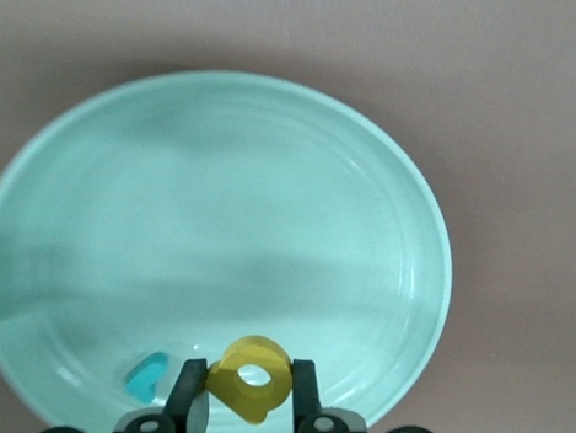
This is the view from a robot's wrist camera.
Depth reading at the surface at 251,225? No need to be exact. Somewhere near 21 cm.
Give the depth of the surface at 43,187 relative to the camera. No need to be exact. Depth: 18 cm.
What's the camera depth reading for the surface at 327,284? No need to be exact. Depth: 23 cm.
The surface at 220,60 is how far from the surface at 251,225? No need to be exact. roughly 7 cm
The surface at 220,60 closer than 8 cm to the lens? no
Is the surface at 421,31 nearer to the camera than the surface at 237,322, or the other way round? The surface at 421,31 is nearer.
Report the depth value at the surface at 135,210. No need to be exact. 20 cm.
